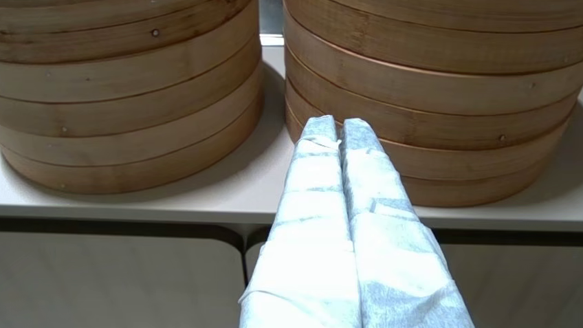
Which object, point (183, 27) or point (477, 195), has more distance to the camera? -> Point (477, 195)
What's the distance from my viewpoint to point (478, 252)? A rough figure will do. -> 376 mm
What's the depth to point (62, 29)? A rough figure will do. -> 271 mm
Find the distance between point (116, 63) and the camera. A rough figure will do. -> 293 mm
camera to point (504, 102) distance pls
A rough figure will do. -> 294 mm
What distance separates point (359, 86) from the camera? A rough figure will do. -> 311 mm
